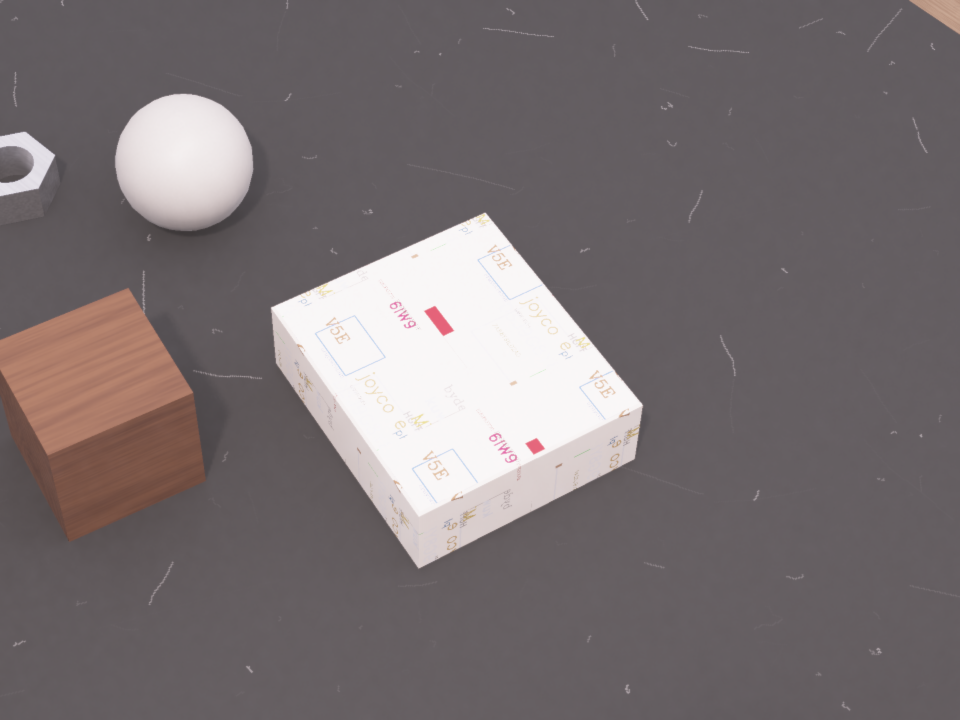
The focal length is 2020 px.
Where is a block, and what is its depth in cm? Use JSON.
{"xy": [100, 413], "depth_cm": 54.8}
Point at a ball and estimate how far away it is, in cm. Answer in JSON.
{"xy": [184, 162], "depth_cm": 61.3}
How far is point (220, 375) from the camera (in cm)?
61.0
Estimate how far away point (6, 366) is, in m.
0.557
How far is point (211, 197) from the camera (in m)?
0.620
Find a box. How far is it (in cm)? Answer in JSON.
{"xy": [455, 387], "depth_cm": 57.5}
